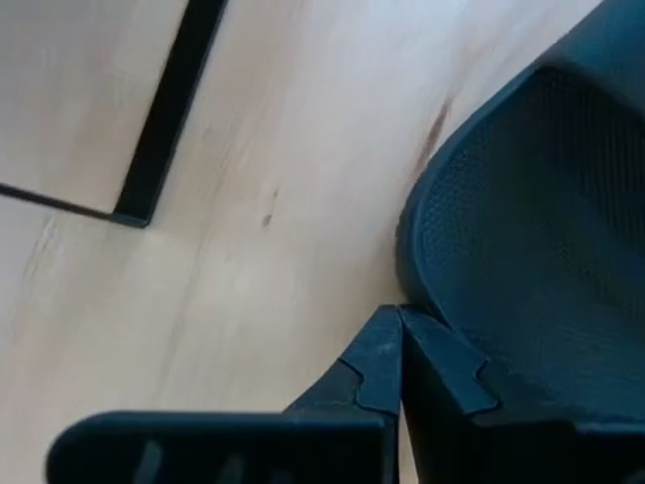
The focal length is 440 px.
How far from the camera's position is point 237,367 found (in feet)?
0.397

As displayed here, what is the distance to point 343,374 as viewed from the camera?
2.65 inches

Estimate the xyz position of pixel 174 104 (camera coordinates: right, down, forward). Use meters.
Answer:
(-0.042, -0.039, 0.127)

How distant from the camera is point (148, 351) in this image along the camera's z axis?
121mm

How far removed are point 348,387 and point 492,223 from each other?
7.0cm

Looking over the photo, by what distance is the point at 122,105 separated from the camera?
127 millimetres

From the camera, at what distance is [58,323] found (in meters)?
0.122

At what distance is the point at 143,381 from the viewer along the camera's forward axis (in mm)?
121

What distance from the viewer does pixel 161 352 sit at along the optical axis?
0.398 ft

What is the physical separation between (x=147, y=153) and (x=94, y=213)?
0.072 ft

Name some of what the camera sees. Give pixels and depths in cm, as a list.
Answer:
- black slide (610, 229): 11.2 cm

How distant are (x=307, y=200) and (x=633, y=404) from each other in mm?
101

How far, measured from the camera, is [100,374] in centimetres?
12.1

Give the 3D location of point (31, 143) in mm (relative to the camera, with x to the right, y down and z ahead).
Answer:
(-82, -28, 126)

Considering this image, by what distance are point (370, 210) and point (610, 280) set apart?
0.067m
